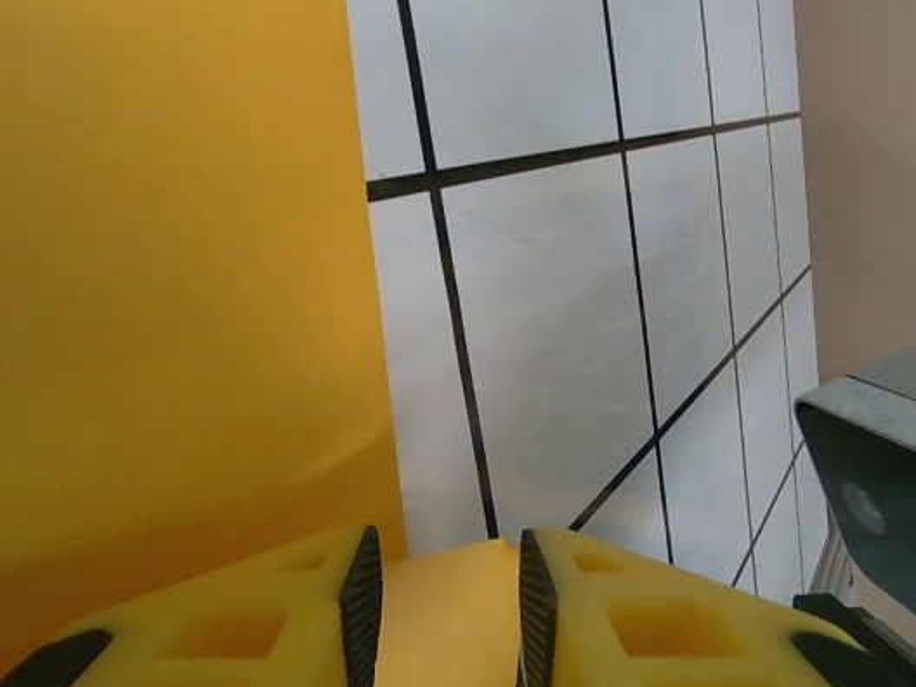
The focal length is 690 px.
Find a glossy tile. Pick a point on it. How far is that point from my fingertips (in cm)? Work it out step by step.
Where the fingertips would meet: pixel (451, 557), depth ≈ 9.4 cm
Glossy tile: pixel (441, 495), depth ≈ 14.5 cm
Forward = object depth - fingertip depth = 14.5 - 9.4 = 5.1 cm
Right of the fingertips ≈ -0.1 cm
Down from the fingertips ≈ 0.5 cm
Straight-line distance = √(forward² + right² + down²) = √(5.1² + (-0.1)² + 0.5²) = 5.1 cm
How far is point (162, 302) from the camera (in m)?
0.096
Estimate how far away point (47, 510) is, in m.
0.083
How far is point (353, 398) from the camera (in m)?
0.124
